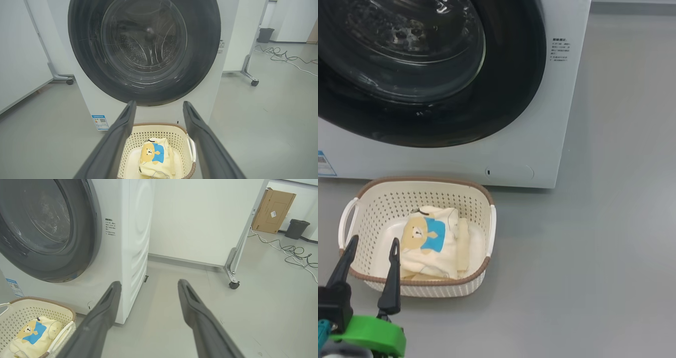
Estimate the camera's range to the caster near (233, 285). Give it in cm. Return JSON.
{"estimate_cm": 99.7}
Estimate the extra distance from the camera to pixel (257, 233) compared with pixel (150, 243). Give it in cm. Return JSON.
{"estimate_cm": 133.9}
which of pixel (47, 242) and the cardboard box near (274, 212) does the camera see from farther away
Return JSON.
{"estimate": "cardboard box near (274, 212)"}
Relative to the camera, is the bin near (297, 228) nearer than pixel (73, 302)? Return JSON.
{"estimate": false}
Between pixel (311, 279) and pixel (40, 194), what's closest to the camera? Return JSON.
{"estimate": "pixel (40, 194)"}
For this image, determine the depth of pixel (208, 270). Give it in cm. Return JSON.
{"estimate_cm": 119.5}
